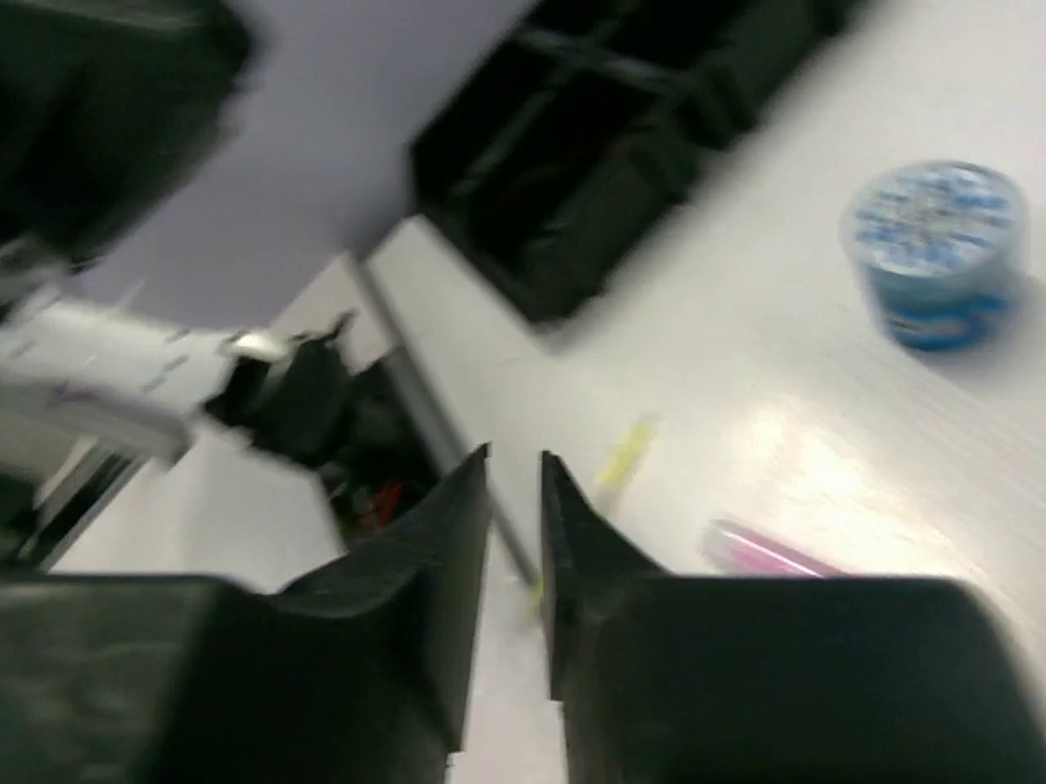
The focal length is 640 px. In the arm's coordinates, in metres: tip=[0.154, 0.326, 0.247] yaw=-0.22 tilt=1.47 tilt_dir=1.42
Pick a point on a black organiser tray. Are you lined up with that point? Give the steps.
Black organiser tray: at (567, 142)
Going straight down, the gripper lands at: (794, 642)
Error right in the image: about -0.082 m
Error up in the image: about 0.376 m
Image right, in the arm's axes = (cos(yaw), sin(yaw)) = (cos(-0.22), sin(-0.22)) = (0.976, -0.218)
Image up, in the arm's axes = (-sin(yaw), cos(yaw)) = (0.218, 0.976)
Move = error right * image right + error up * image up = -0.082 * (0.976, -0.218) + 0.376 * (0.218, 0.976) = (0.002, 0.385) m
Goal = tip + move = (0.154, 0.326) + (0.002, 0.385) = (0.156, 0.711) m
Length of the move = sqrt(0.002^2 + 0.385^2) = 0.385 m
Lined up (within 0.02 m)? 0.385 >= 0.02, so no
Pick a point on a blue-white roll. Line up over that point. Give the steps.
Blue-white roll: at (935, 229)
Going straight down, the gripper lands at: (794, 642)
Error right in the image: about 0.115 m
Error up in the image: about 0.148 m
Image right, in the arm's axes = (cos(yaw), sin(yaw)) = (cos(-0.22), sin(-0.22)) = (0.976, -0.218)
Image up, in the arm's axes = (-sin(yaw), cos(yaw)) = (0.218, 0.976)
Move = error right * image right + error up * image up = 0.115 * (0.976, -0.218) + 0.148 * (0.218, 0.976) = (0.145, 0.119) m
Goal = tip + move = (0.154, 0.326) + (0.145, 0.119) = (0.299, 0.445) m
Length of the move = sqrt(0.145^2 + 0.119^2) = 0.188 m
Already lined up (within 0.02 m)? 0.188 >= 0.02, so no
